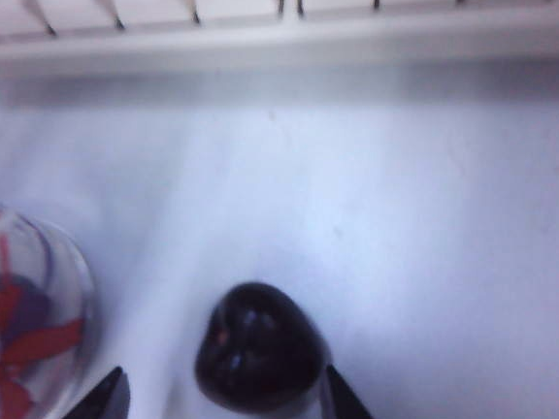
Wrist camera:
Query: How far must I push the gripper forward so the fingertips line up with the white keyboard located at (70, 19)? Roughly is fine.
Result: roughly 0.07 meters
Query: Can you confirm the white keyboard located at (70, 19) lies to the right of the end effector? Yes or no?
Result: no
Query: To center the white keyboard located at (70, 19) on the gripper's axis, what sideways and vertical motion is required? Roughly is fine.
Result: left: 0.05 meters, up: 0.06 meters
